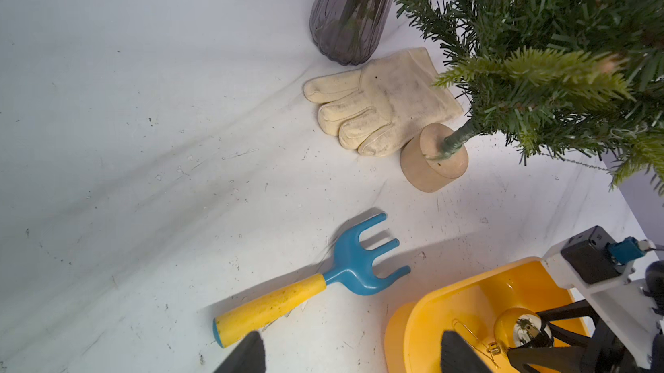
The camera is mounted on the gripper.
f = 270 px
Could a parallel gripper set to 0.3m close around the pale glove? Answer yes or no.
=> Yes
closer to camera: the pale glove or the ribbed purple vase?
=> The ribbed purple vase
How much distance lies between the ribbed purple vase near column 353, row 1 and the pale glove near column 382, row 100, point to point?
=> 0.120m
